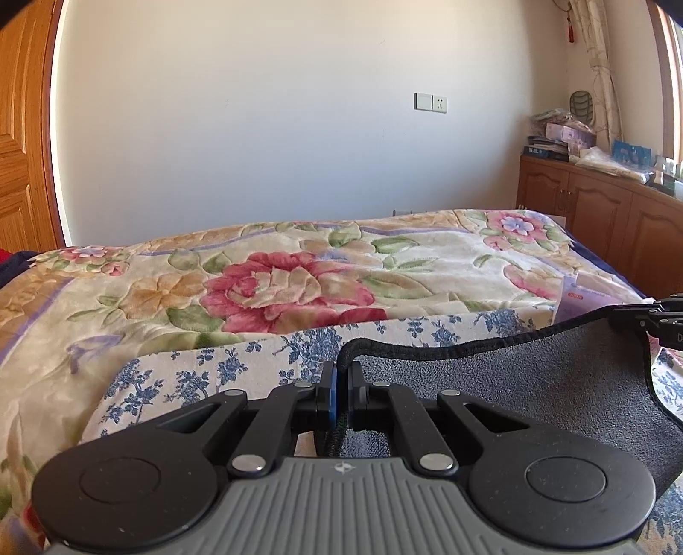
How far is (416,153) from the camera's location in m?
1.409

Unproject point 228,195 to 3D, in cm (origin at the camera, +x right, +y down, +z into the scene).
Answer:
(-54.0, -46.3, 134.8)

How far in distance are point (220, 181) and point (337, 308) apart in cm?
117.3

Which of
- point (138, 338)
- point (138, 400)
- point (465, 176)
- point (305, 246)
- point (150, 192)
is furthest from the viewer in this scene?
point (465, 176)

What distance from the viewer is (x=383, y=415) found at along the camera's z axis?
9.6cm

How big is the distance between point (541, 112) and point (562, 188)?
1.863 feet

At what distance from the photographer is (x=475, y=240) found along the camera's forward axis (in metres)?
0.675

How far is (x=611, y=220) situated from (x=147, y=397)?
1.546 m

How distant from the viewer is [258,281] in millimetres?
512

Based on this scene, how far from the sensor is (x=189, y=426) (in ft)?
0.245

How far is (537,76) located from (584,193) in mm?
822

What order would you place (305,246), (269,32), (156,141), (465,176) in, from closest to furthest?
(305,246), (269,32), (156,141), (465,176)

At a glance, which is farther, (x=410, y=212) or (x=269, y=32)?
(x=410, y=212)

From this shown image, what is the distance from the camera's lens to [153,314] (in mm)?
412

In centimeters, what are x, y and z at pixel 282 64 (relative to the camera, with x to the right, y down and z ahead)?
(-27.9, -102.5, 111.6)

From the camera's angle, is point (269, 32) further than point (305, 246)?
Yes

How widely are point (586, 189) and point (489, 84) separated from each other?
0.739 meters

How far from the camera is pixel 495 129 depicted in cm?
139.6

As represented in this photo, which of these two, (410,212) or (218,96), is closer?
(218,96)

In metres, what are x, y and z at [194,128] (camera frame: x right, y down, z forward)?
(-0.681, -0.755, 1.169)

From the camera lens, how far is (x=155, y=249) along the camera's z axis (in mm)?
625

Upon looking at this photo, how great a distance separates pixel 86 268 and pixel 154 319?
30.5 centimetres

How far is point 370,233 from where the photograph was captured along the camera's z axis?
684 millimetres
